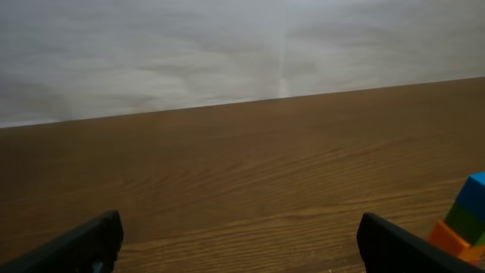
In its own frame, the gripper should go toward the orange cube at (445,239) by nineteen centimetres right and eleven centimetres down.
Moving straight along its axis, the tool tip reaches the level of the green cube at (462,220) after ten centimetres.
To be in line with the green cube at (462,220), the fingertips should slide nineteen centimetres right.
